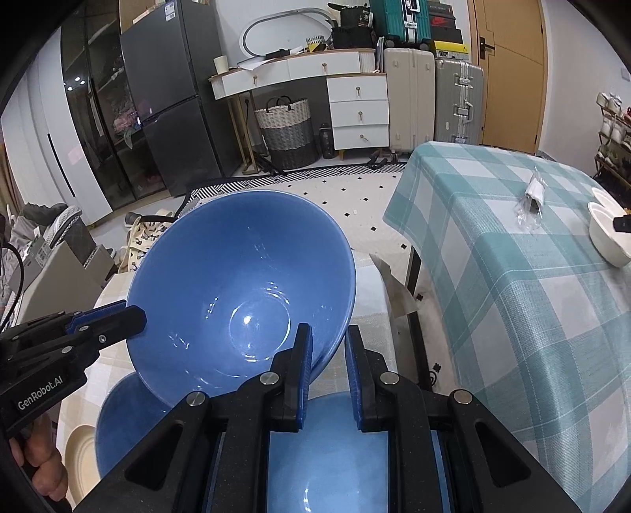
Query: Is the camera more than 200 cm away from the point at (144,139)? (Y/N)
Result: N
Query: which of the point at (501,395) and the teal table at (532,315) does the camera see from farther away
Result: The point at (501,395) is deeper.
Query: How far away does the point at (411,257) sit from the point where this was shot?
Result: I'd say 55.7 cm.
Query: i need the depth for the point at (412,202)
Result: Close to 45.2 cm.
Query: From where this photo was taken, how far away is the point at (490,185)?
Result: Somewhere near 29.6 cm.
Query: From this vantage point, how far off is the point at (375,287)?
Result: It's roughly 30.0 cm from the lens.
